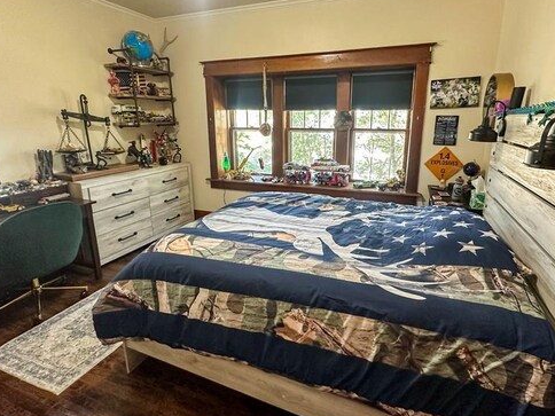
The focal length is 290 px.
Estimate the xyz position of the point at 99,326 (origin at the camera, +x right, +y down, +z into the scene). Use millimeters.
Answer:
(-926, 612, 1657)

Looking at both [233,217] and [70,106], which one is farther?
[70,106]

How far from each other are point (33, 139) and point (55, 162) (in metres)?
0.27

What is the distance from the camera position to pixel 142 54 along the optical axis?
10.6 feet

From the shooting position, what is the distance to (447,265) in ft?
4.35

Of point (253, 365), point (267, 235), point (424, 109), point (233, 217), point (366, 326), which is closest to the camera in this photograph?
point (366, 326)

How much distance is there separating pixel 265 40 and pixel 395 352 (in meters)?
3.22

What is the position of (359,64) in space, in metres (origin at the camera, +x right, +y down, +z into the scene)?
(0.85, -1.47, 2.81)

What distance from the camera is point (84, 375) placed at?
1.83m

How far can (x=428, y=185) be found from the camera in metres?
2.89

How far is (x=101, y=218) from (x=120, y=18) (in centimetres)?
227

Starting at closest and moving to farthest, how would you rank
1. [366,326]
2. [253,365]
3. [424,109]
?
[366,326] < [253,365] < [424,109]

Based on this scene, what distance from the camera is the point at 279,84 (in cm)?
333

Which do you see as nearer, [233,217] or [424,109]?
[233,217]

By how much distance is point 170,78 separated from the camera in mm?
3753

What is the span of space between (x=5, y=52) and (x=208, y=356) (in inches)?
117

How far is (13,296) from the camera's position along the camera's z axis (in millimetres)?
2600

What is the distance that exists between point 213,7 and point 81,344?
3375mm

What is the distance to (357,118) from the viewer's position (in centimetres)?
316

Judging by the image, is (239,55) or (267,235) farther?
(239,55)

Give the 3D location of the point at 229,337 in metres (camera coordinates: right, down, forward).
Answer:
(-0.20, 0.58, 1.38)

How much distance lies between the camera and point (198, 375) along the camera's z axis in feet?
5.35

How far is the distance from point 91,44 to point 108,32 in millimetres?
258
